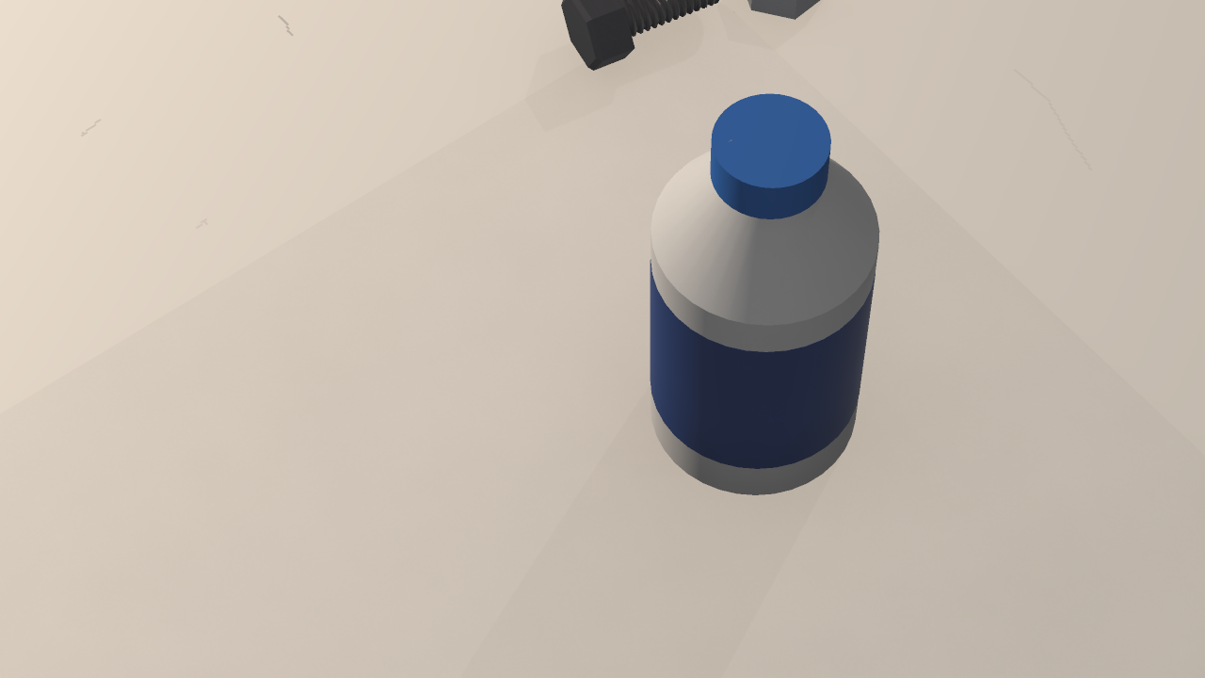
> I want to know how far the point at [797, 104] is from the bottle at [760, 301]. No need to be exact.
5cm
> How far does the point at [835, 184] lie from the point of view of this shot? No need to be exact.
64cm
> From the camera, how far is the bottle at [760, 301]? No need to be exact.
63cm
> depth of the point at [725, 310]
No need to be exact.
63cm
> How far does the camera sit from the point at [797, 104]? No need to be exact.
62cm
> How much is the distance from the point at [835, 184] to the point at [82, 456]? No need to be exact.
24cm
